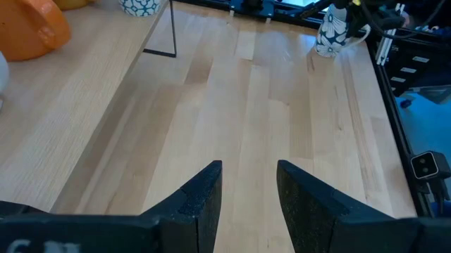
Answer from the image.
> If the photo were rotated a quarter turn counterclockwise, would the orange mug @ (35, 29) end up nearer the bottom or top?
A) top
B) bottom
B
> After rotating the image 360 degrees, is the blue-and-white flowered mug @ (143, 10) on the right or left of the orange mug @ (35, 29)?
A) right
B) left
A
